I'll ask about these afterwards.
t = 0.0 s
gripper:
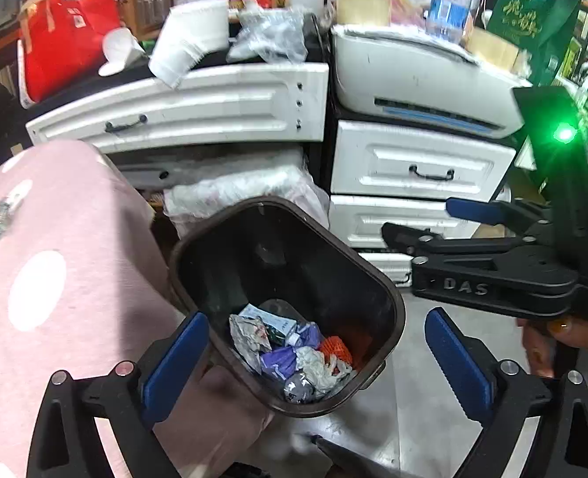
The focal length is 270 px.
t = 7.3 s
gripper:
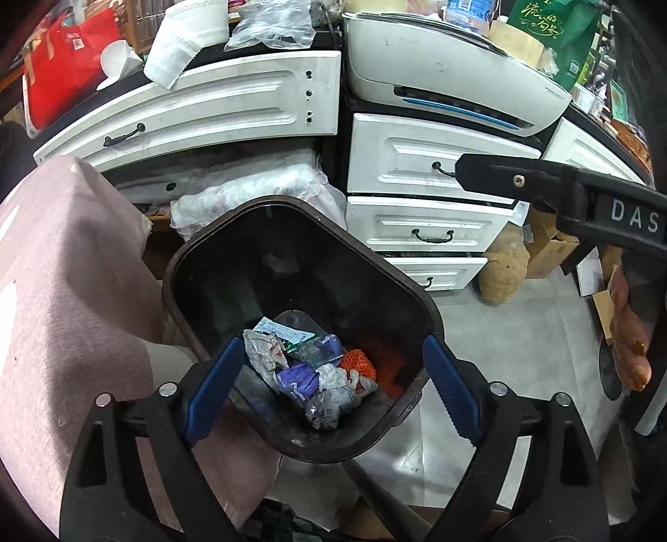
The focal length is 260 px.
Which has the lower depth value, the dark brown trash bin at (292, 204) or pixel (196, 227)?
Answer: dark brown trash bin at (292, 204)
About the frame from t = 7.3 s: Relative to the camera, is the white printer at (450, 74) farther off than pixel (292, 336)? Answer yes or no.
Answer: No
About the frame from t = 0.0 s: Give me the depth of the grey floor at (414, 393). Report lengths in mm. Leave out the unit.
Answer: 684
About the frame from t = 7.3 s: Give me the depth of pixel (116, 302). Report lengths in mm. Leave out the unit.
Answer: 120
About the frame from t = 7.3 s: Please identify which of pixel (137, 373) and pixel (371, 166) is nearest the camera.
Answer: pixel (137, 373)
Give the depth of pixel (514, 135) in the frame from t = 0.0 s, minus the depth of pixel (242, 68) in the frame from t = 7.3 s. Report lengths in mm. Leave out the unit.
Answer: 173
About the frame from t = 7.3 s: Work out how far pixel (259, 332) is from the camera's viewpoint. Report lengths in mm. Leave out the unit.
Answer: 479
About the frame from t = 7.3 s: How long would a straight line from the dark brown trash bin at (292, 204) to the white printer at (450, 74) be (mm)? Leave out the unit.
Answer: 302
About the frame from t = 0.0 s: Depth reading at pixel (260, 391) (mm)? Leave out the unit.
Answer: 242
